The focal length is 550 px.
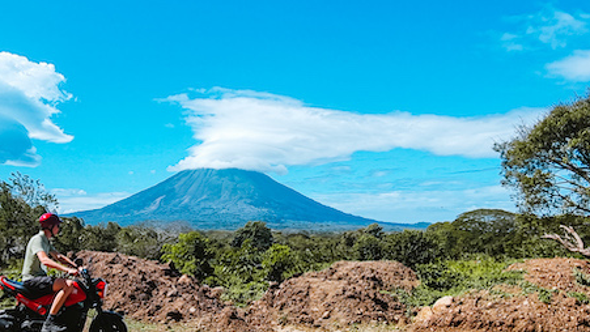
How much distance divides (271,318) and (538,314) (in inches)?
194

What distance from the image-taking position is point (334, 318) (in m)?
10.6

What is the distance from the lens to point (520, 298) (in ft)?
36.0

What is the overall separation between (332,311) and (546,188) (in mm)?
15084

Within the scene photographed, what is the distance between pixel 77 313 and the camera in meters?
7.68

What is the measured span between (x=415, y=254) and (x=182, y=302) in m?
10.5

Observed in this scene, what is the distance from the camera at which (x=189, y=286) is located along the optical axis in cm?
1184

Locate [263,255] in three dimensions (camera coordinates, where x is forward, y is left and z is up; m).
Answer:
(16.00, 0.98, -2.66)

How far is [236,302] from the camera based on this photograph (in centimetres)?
1215

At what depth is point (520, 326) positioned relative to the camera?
397 inches

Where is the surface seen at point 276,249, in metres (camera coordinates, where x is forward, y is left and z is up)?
(15.36, 0.58, -2.36)

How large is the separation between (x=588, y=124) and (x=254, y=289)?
15.4 metres

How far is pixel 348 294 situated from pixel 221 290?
3.29 m

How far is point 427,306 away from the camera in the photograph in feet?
38.3

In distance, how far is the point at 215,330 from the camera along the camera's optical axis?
32.3 feet

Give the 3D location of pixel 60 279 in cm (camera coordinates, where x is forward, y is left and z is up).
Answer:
(755, 336, -163)

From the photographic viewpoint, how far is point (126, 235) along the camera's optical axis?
2220cm
